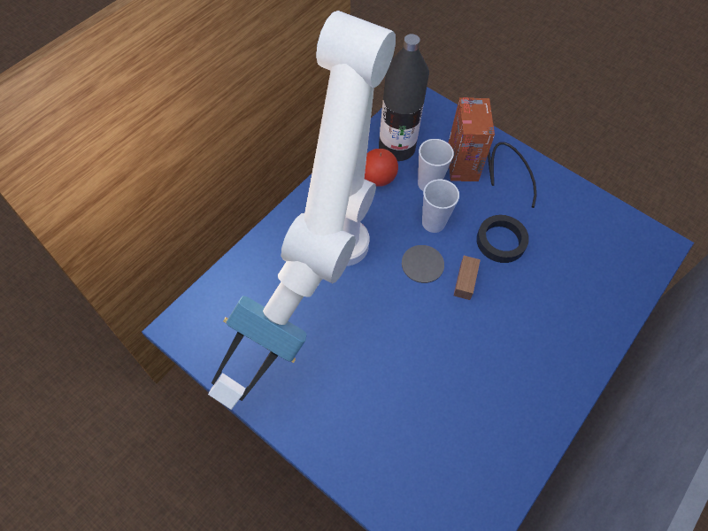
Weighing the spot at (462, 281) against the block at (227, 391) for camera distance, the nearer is the block at (227, 391).
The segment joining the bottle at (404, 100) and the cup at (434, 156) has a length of sixteen centimetres.
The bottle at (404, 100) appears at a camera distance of one hundred twenty-three centimetres.
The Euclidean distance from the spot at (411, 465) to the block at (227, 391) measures thirty-six centimetres.
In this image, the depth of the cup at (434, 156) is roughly one hundred thirty-three centimetres.
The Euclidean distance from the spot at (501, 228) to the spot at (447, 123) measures thirty-two centimetres.
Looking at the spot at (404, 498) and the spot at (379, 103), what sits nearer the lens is the spot at (404, 498).
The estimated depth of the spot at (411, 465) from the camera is one hundred seven centimetres.
